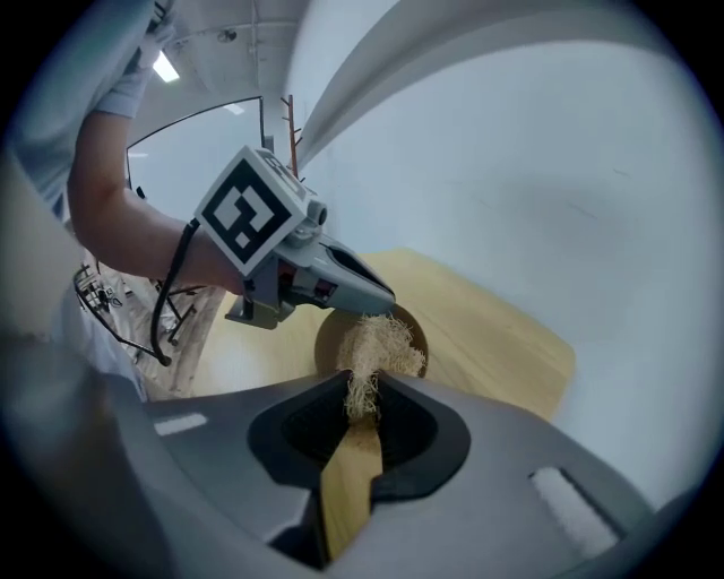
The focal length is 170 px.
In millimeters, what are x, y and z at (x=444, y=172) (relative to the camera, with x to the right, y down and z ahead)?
(210, -303, 375)

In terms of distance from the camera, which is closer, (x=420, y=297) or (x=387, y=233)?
(x=420, y=297)

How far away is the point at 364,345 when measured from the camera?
12.1cm

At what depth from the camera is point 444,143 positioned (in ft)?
1.099

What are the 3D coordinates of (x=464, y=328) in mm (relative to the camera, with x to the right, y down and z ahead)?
(179, 73, 274)

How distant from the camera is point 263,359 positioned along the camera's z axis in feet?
0.718

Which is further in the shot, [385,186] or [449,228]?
[385,186]

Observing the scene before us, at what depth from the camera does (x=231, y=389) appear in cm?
17.2

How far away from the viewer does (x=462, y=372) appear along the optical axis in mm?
206

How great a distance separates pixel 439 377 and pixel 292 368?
0.659ft

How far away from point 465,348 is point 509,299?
8.01 inches

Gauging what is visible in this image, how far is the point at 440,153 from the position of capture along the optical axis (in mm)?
357

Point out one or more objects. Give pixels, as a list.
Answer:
- bowl (330, 345)

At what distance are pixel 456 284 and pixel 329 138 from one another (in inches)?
47.07

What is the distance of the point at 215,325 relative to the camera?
0.265 meters

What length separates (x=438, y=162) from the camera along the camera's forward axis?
37.5 cm

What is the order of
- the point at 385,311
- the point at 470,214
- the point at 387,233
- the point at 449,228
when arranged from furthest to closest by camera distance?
the point at 387,233, the point at 449,228, the point at 470,214, the point at 385,311

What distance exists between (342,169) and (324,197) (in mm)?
491
